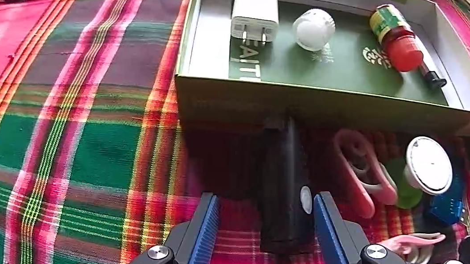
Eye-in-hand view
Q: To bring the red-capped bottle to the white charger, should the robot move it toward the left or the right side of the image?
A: left
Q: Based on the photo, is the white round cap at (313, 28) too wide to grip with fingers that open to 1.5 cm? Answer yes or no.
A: yes
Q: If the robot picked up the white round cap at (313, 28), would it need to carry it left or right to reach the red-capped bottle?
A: right
